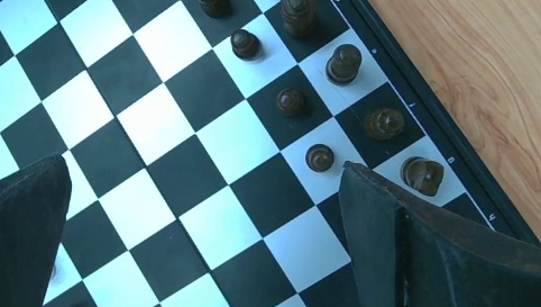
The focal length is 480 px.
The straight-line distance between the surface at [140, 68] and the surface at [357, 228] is 192 mm.
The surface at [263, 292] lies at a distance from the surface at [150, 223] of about 76 mm.
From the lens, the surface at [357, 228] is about 133 mm away.
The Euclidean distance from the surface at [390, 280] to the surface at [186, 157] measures 189 mm.
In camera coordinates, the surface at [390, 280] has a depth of 109 mm.
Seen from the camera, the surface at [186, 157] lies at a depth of 280 mm.
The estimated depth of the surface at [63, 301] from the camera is 291 mm.
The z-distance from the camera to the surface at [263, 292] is 280 mm.
